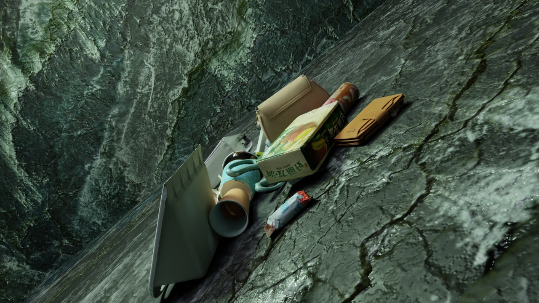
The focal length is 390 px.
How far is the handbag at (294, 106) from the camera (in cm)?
105.1
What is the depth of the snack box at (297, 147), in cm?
82.6
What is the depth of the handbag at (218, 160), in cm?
123.2
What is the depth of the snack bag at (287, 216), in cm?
65.7
